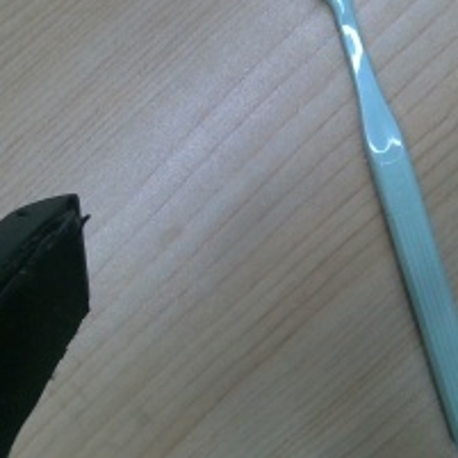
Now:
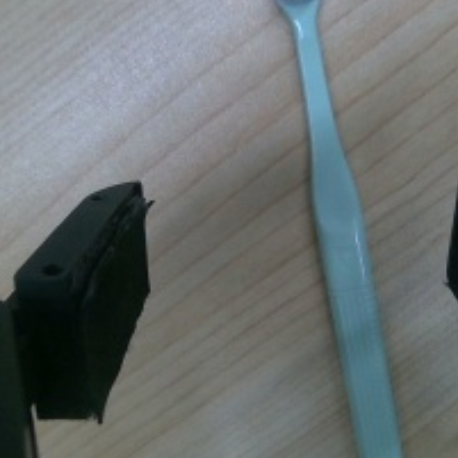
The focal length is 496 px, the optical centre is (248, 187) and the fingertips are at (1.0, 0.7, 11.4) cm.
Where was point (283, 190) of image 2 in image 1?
[340, 138]
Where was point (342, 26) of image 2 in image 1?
[372, 4]
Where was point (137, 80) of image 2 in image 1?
[217, 65]
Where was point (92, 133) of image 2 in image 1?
[182, 111]
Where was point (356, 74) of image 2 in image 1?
[387, 38]
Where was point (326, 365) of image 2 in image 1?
[394, 290]
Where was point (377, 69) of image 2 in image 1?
[404, 32]
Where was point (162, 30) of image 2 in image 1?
[234, 24]
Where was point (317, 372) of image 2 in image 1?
[387, 297]
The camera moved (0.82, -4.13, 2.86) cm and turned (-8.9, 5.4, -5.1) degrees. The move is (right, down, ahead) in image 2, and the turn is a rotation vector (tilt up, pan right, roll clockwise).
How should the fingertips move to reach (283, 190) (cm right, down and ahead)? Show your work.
Match in image 1: (340, 138)
Lens distortion: small
Without the rotation = (340, 138) rotated by (8.9, -5.4, 5.1) degrees = (302, 66)
Parallax in y = 66 - 190 = -124 px
Pixels from centre = 66 - 187 = -121 px
Depth = (focal length × move down - pixels from centre × move ahead) / parallax = (496 × (-4.13) - (-121) × 2.86) / (-124) = (-2048.48 - (-346.06)) / (-124) = -1702.42 / (-124) = 13.7 cm
Right of the camera = (x - centre x) × depth / focal length = (283 - 248) × 13.7 / 496 = 1.0 cm
Down from the camera = (y - centre y) × depth / focal length = (190 - 187) × 13.7 / 496 = 0.1 cm
Offset = (right, down, depth) - fingertips = (1.0, 0.1, 13.7) - (1.0, 0.7, 11.4) = (0.0, -0.6, 2.3) cm
Is that point where the fingertips would close? no
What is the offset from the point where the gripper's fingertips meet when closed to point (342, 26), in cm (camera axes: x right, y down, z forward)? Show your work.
Match in image 1: (372, 4)
Lens distortion: small
Without the rotation = (372, 4) rotated by (8.9, -5.4, 5.1) degrees = (350, -74)
Parallax in y = -74 - 26 = -100 px
Pixels from centre = -74 - 187 = -261 px
Depth = (focal length × move down - pixels from centre × move ahead) / parallax = (496 × (-4.13) - (-261) × 2.86) / (-100) = (-2048.48 - (-746.46)) / (-100) = -1302.02 / (-100) = 13.0 cm
Right of the camera = (x - centre x) × depth / focal length = (342 - 248) × 13.0 / 496 = 2.5 cm
Down from the camera = (y - centre y) × depth / focal length = (26 - 187) × 13.0 / 496 = -4.2 cm
Offset = (right, down, depth) - fingertips = (2.5, -4.2, 13.0) - (1.0, 0.7, 11.4) = (1.5, -4.9, 1.6) cm
Is that point where the fingertips would close? no
